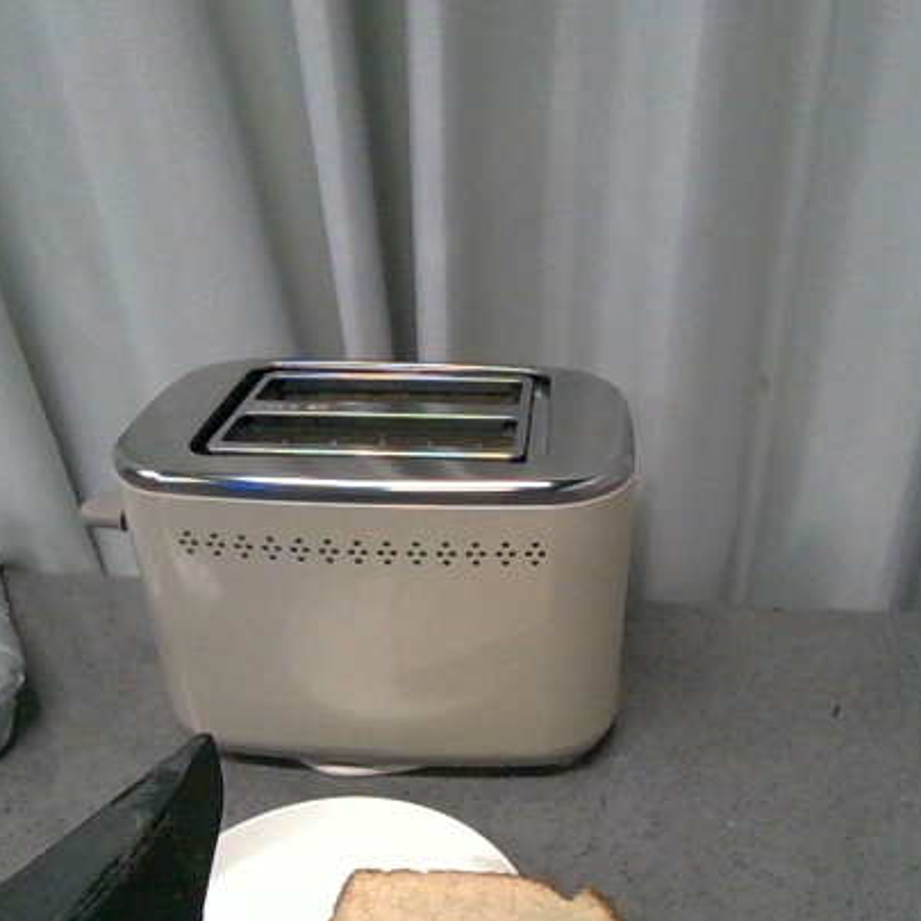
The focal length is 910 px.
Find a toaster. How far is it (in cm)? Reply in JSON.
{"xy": [387, 546], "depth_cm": 40.9}
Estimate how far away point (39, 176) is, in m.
0.56
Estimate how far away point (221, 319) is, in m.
0.56
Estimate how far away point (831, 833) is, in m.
0.46
